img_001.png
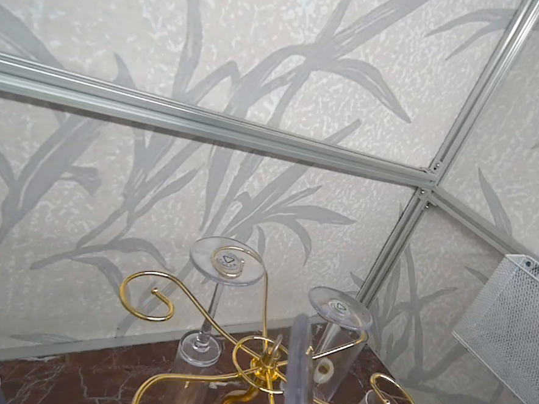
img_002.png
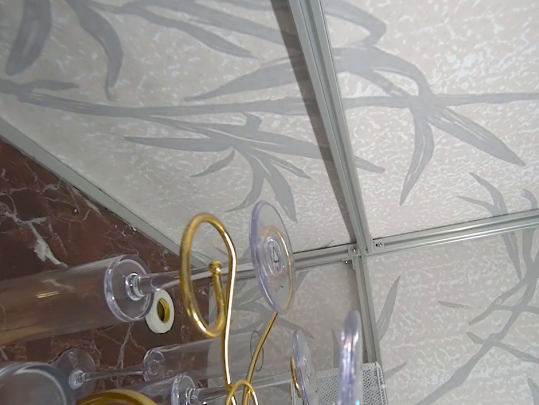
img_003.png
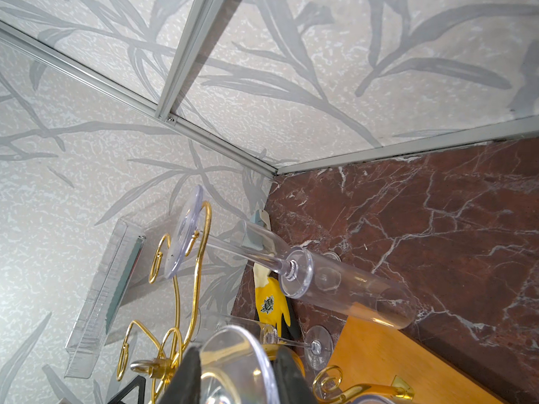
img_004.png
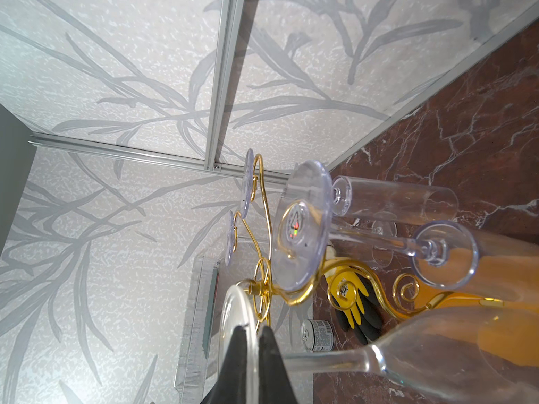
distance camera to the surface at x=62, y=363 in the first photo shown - 62.3 cm
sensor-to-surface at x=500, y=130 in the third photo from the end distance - 58.8 cm
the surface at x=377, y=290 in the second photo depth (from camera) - 87.8 cm
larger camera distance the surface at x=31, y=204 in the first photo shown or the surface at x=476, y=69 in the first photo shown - The surface at x=476, y=69 in the first photo shown
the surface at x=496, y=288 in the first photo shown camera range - 71.6 cm
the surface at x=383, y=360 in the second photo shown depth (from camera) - 80.4 cm
